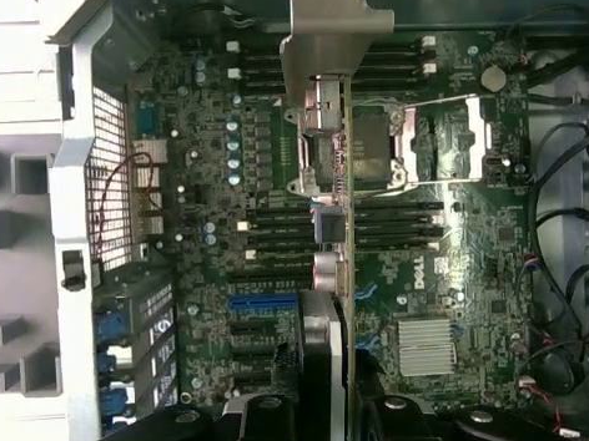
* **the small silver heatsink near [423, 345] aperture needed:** 4.4 cm
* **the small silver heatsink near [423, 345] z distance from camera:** 38.6 cm
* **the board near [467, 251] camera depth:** 39.1 cm
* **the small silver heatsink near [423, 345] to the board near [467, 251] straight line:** 8.3 cm
